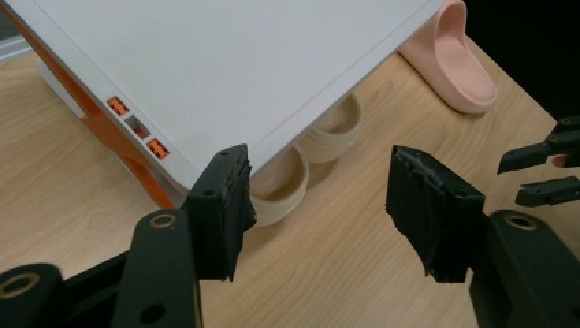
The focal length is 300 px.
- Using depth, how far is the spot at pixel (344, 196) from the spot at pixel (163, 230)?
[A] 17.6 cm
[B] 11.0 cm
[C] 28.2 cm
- [C] 28.2 cm
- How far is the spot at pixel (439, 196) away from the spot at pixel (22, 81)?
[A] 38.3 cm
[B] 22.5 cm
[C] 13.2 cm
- [A] 38.3 cm
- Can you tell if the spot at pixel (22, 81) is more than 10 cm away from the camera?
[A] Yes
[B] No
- [A] Yes
